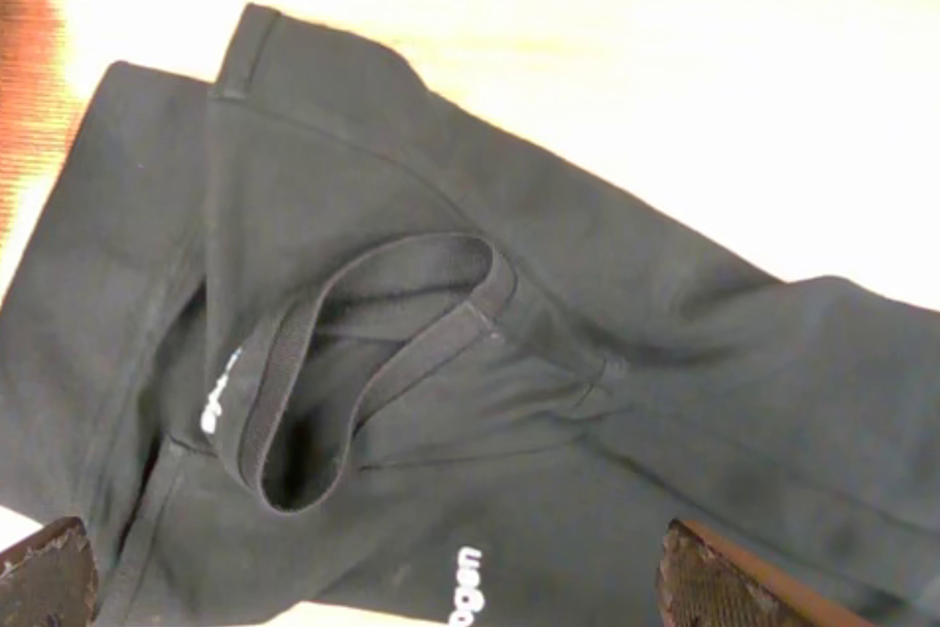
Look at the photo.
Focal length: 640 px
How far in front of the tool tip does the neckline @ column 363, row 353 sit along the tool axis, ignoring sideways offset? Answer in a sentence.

The neckline @ column 363, row 353 lies ahead of the gripper tips, along the gripper axis, by 152 mm.

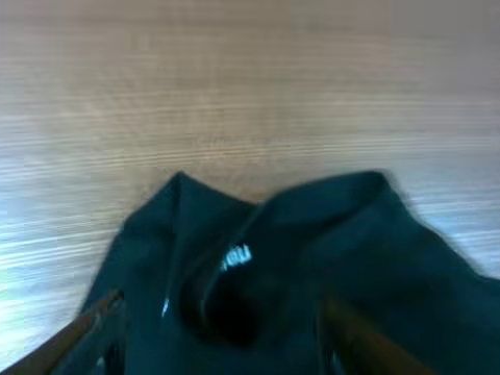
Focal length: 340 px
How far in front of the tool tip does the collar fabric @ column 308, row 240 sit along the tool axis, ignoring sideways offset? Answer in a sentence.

The collar fabric @ column 308, row 240 lies ahead of the gripper tips, along the gripper axis, by 78 mm.

